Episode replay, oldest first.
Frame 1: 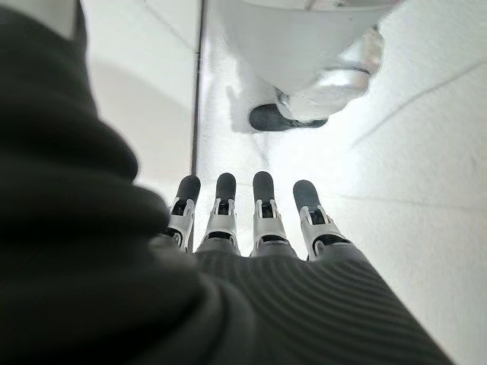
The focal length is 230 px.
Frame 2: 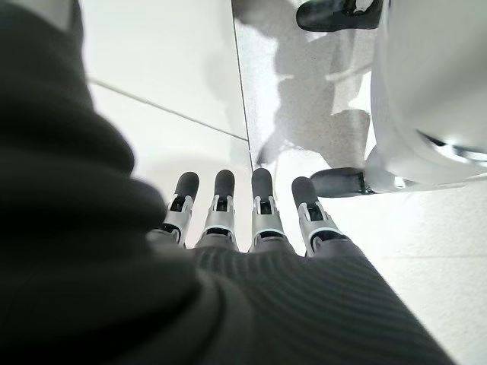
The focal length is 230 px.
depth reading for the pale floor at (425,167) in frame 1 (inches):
17.8
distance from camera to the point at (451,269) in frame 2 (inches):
16.8
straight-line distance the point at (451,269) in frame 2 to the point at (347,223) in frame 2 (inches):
7.8
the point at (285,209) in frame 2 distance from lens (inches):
21.9
